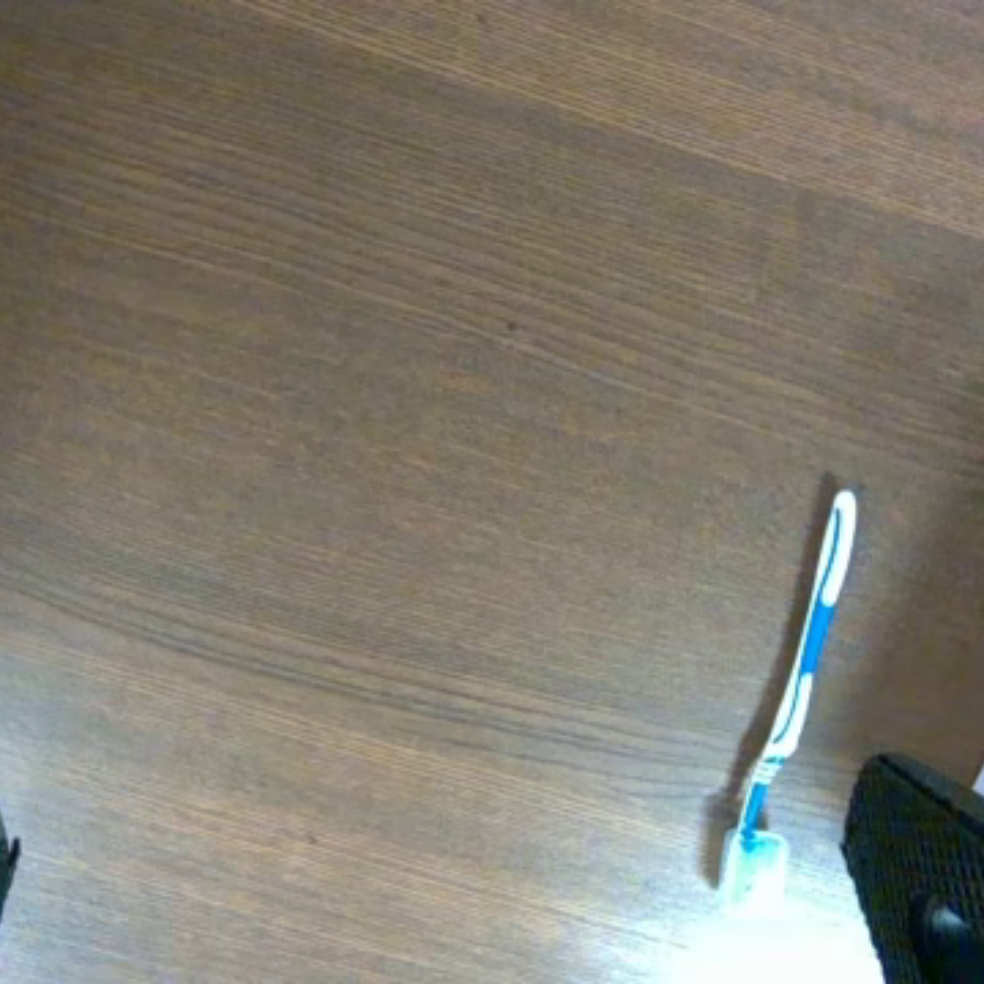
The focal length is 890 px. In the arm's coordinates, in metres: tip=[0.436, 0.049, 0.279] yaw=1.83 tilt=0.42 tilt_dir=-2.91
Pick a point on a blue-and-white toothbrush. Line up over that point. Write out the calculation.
Blue-and-white toothbrush: at (753, 878)
Spot straight below the gripper: (425, 547)
Error right in the image ≈ 0.147 m
Error up in the image ≈ -0.145 m
Image right, in the arm's axes = (cos(yaw), sin(yaw)) = (cos(1.83), sin(1.83)) = (-0.256, 0.967)
Image up, in the arm's axes = (-sin(yaw), cos(yaw)) = (-0.967, -0.256)
Move = error right · image right + error up · image up = 0.147 · (-0.256, 0.967) + (-0.145) · (-0.967, -0.256) = (0.103, 0.179) m
New position = tip + move = (0.436, 0.049) + (0.103, 0.179) = (0.539, 0.228) m
Distance to move = √(0.103² + 0.179²) = 0.207 m
Lined up before moving (within 0.02 m)? 0.207 ≥ 0.02, so no
